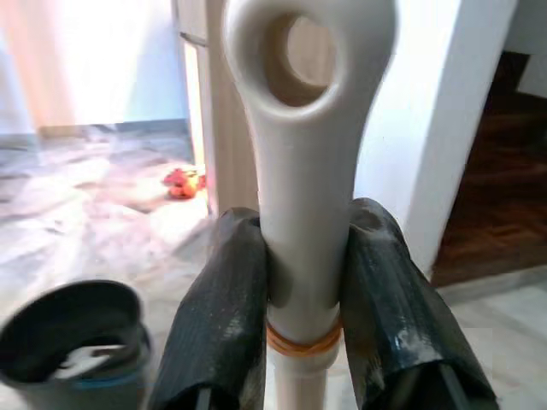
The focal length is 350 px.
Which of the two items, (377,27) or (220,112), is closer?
(377,27)

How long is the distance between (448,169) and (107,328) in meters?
0.958

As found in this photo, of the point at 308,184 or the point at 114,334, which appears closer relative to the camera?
the point at 308,184

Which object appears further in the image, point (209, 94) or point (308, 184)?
point (209, 94)

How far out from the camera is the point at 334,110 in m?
0.060

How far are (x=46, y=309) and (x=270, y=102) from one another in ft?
3.091

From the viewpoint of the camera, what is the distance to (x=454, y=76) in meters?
0.771

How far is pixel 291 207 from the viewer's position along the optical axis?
7.0 cm

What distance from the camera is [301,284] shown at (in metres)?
0.082

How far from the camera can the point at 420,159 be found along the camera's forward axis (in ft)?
2.782

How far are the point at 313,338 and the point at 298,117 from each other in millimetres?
61

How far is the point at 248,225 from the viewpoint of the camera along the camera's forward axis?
84 millimetres

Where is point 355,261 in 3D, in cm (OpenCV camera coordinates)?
(1.6, 1.2, 7.3)

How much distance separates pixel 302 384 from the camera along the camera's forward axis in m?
0.112

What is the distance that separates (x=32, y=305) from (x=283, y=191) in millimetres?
919

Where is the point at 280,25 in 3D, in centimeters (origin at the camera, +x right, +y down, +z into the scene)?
(0.1, -3.2, 6.1)

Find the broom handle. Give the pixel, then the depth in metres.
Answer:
[303, 172], 0.065 metres

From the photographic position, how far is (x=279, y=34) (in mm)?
62
